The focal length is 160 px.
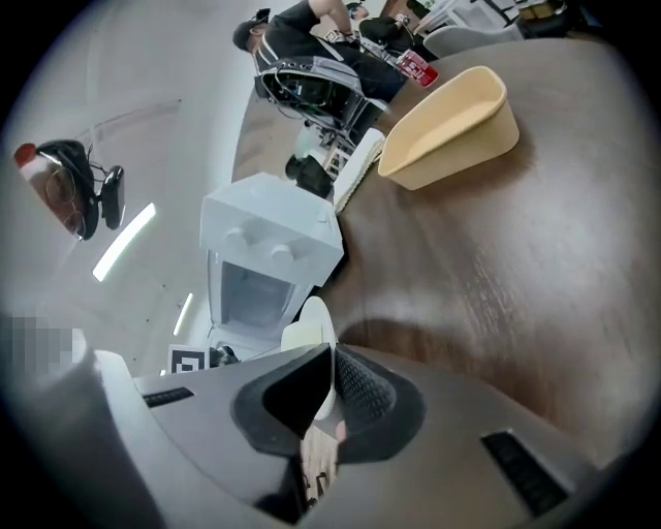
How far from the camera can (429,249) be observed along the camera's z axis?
0.145m

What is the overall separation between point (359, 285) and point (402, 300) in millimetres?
88

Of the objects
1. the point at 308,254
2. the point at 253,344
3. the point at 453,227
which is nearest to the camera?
the point at 453,227

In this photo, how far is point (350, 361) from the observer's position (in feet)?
0.277

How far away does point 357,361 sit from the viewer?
0.080m

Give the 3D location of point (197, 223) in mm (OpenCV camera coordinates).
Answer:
(-2765, -922, 2520)

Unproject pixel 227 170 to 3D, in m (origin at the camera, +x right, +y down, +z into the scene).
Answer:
(-1.663, -1.540, 1.937)

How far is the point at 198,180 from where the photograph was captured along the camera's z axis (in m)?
1.909

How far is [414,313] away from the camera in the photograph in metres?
0.138

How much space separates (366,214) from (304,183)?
1.509 meters

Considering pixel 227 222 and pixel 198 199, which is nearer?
pixel 227 222

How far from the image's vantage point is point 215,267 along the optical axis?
0.912ft

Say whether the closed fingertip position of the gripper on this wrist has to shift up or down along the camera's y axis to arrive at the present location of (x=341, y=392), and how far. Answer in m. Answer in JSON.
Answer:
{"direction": "down", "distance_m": 0.034}

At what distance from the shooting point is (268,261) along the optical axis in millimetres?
242

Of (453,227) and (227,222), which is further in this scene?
(227,222)

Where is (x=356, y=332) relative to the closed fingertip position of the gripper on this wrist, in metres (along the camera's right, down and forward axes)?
(0.039, 0.035, 0.100)

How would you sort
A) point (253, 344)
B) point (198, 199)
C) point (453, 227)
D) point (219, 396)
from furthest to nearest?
point (198, 199) → point (253, 344) → point (453, 227) → point (219, 396)

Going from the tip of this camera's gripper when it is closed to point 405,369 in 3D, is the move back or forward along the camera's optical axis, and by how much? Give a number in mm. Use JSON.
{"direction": "back", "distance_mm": 40}

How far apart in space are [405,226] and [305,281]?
19.1 cm

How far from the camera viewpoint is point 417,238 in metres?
0.163

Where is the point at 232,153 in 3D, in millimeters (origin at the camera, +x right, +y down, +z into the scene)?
(-1474, -1692, 1739)

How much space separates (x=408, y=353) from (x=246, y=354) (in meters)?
0.469

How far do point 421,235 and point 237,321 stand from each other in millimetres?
541

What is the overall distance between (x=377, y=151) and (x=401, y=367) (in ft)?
1.262

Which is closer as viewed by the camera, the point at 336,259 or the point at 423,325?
the point at 423,325

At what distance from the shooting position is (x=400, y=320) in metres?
0.150

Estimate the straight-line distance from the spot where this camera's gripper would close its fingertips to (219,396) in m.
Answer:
0.074
